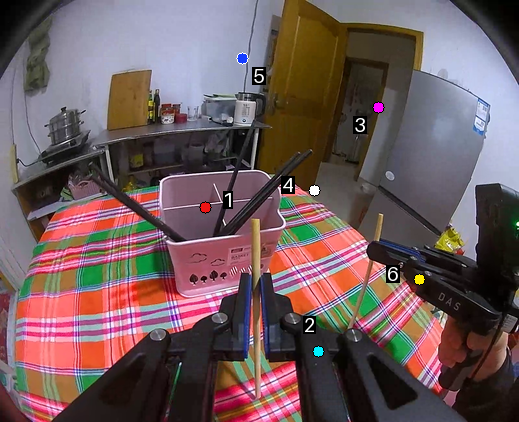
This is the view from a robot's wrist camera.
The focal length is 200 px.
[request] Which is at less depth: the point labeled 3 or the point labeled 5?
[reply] the point labeled 5
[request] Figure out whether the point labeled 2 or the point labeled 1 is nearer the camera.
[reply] the point labeled 2
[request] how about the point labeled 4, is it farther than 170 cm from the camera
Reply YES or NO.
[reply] YES
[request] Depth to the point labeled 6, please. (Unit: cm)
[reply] around 10.7 cm
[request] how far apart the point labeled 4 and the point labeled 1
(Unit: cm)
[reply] around 216.3 cm
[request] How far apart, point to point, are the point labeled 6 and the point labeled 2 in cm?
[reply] around 11.0 cm
